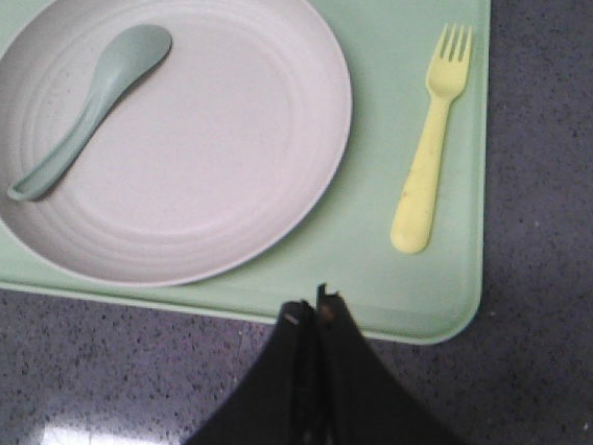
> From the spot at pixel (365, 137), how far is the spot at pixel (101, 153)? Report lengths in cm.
17.0
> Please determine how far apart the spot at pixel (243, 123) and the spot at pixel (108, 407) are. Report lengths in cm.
18.4
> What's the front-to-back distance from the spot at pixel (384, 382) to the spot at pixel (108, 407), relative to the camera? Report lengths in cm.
20.8
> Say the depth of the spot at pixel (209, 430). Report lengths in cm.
6.9
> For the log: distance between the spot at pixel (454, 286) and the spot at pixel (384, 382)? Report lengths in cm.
22.7
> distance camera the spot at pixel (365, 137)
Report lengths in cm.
32.8
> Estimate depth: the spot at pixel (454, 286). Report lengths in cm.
29.4
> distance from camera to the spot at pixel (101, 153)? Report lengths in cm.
33.2
